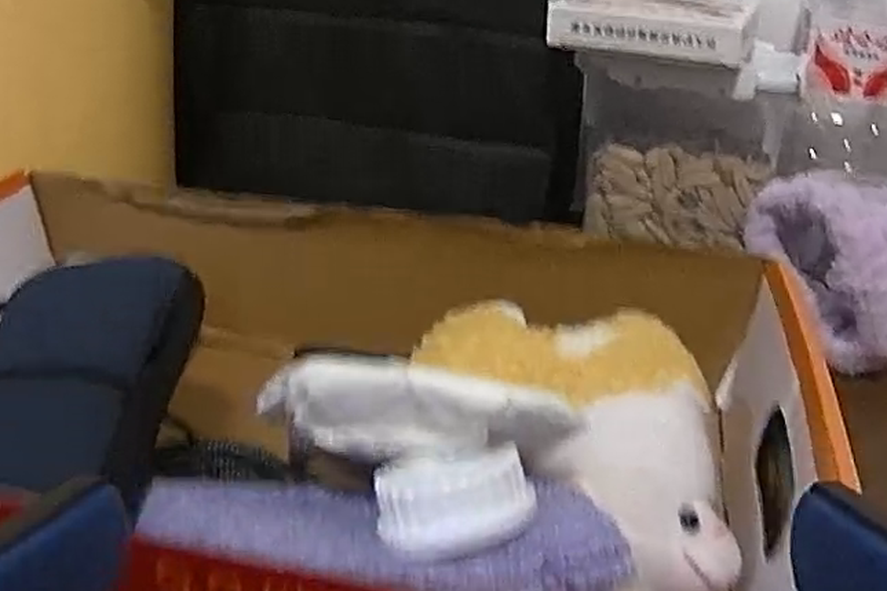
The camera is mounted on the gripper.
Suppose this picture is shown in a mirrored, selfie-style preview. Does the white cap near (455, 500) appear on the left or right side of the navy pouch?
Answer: left
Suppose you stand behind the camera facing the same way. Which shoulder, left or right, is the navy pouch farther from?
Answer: right
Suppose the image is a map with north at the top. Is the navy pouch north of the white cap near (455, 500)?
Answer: yes
